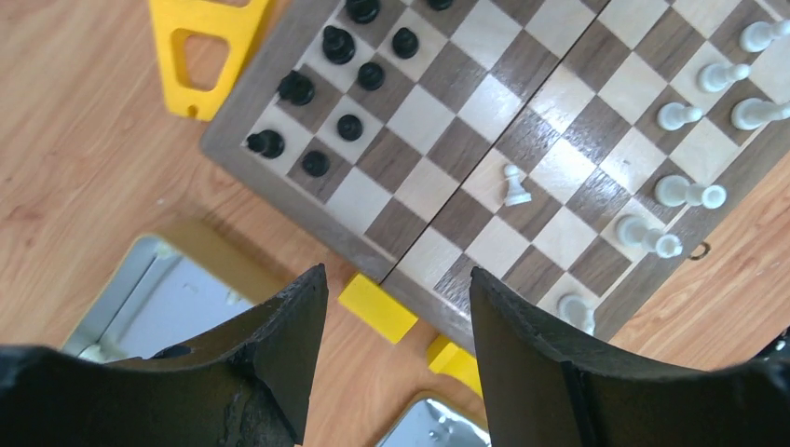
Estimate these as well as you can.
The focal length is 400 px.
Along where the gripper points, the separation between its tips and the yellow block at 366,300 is 4.8 cm.
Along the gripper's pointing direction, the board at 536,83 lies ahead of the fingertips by 13.4 cm.
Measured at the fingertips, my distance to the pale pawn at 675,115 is 19.5 cm.
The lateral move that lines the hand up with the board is 7.9 cm right.
